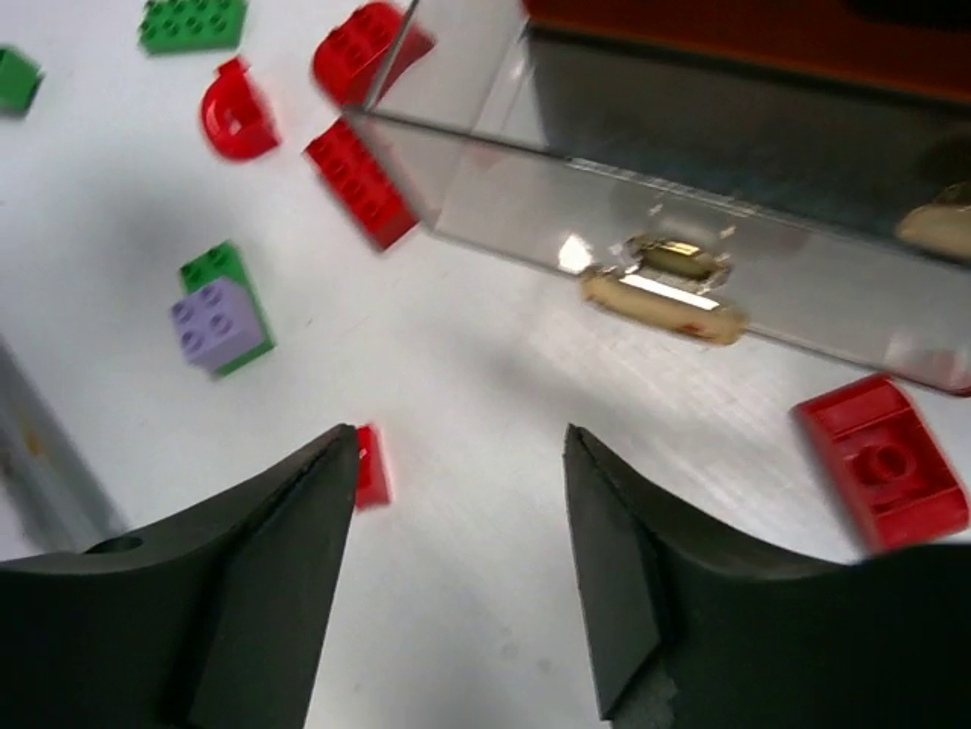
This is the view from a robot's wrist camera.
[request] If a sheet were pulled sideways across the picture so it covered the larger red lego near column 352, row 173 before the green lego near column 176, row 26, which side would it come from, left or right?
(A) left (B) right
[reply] B
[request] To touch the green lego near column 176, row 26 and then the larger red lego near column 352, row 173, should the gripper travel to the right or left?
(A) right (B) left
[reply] A
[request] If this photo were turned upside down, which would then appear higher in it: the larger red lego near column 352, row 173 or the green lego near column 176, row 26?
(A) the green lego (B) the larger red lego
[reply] B
